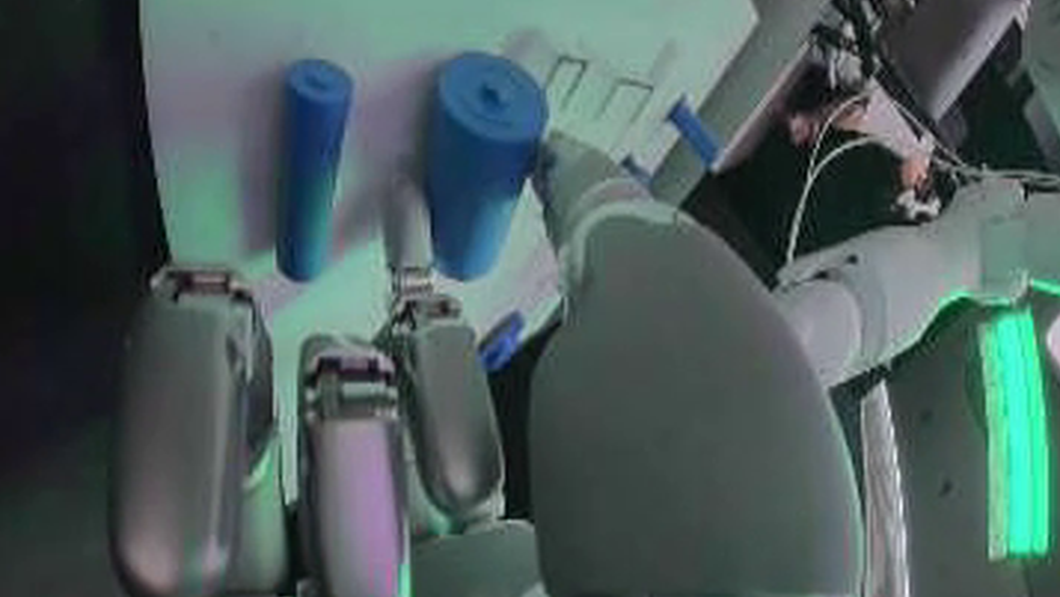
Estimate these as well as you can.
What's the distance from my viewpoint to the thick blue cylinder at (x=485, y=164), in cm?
Approximately 10.5 cm.
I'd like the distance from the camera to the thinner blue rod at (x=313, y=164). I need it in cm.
Approximately 8.2 cm.
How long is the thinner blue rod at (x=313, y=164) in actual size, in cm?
Approximately 5.0 cm.
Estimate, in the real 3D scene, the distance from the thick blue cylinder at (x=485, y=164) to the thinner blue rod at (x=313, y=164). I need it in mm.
Approximately 45 mm.
